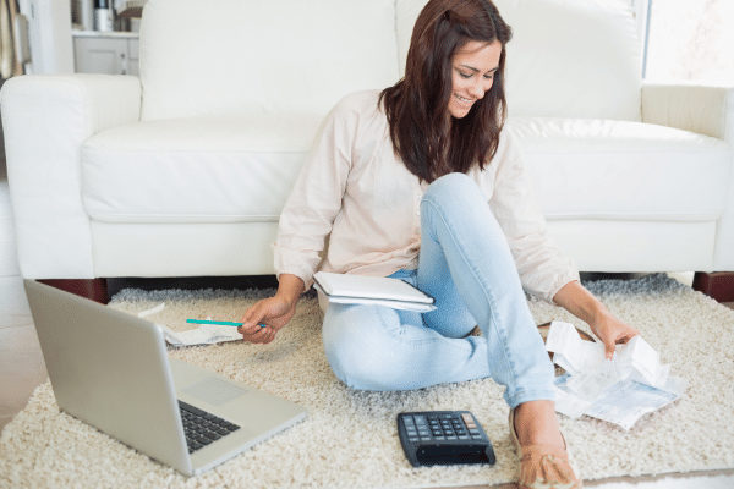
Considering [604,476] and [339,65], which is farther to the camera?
[339,65]

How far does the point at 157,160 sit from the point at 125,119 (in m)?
0.41

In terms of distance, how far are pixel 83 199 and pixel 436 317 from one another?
849 mm

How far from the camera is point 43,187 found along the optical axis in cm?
143

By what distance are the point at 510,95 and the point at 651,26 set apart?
1441mm

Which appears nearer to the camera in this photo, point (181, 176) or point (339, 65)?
point (181, 176)

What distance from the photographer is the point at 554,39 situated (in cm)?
202

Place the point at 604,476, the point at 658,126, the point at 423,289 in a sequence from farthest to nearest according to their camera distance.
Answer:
the point at 658,126
the point at 423,289
the point at 604,476

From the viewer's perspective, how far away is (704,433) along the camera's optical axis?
1003 mm

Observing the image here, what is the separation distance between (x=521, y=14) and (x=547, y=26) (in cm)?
9

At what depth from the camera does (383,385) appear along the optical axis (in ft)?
3.51

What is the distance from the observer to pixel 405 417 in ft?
3.20

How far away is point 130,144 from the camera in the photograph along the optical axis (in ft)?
4.65

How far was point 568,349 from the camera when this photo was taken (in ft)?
3.61

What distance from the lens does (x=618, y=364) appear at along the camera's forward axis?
1.03m

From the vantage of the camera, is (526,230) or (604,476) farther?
(526,230)

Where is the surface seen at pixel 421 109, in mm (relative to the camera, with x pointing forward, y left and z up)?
(1092, -93, 231)

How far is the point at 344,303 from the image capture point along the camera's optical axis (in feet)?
3.52

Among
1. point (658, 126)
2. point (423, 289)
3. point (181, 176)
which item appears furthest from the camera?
point (658, 126)

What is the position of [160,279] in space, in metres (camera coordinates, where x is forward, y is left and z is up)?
(1.80, 0.58, -0.10)

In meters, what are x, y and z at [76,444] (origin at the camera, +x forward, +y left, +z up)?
(0.94, 0.43, -0.29)

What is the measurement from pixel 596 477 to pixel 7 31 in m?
4.63

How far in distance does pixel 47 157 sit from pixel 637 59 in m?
1.77
